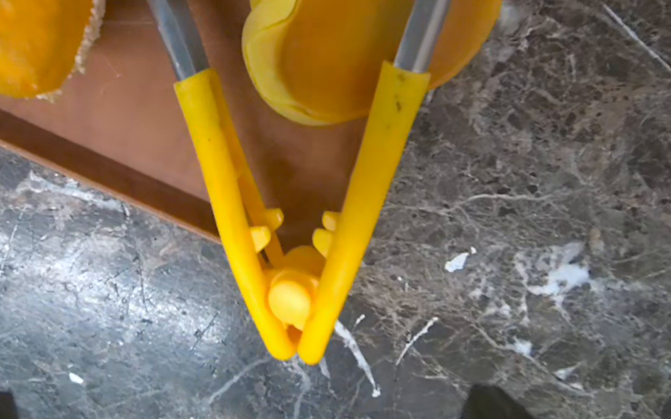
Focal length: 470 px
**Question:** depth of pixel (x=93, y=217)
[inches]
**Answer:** Maybe 7.7 in.

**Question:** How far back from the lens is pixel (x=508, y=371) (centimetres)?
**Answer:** Maybe 24.5 cm.

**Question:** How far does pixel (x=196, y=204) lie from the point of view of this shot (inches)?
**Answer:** About 7.7 in.

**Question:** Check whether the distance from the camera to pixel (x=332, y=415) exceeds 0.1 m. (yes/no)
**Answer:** yes

